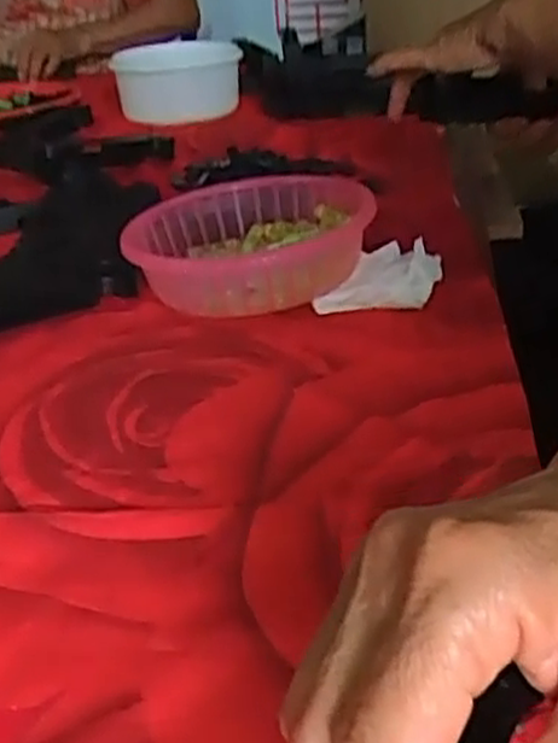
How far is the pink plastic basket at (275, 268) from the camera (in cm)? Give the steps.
Opposite edges: (121, 251), (376, 214)
Physical size ~ 18.1 cm
Apparent size = sqrt((376 - 121)**2 + (251 - 214)**2) = 258 px
Focal length ~ 910 px
Depth = focal length * physical size / apparent size = 910 * 18.1 / 258 = 63.8 cm
